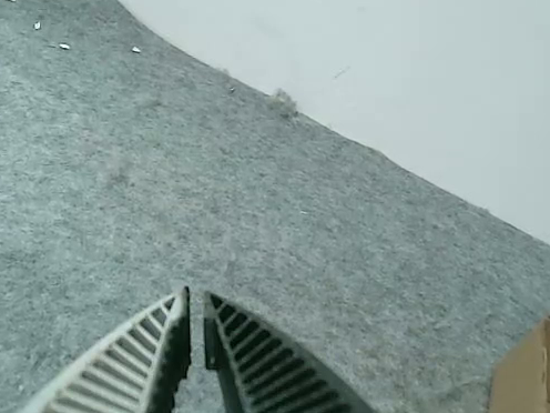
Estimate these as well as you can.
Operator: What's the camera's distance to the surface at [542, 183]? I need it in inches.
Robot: About 17.5in.
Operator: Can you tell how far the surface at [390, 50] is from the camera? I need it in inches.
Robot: About 18.1in.
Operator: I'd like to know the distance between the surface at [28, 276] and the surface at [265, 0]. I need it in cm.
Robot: About 36.8cm.
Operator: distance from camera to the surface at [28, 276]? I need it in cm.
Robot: About 23.2cm.
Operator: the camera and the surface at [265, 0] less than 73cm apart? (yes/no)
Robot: Yes.
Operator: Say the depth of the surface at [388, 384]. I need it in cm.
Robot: About 26.4cm.
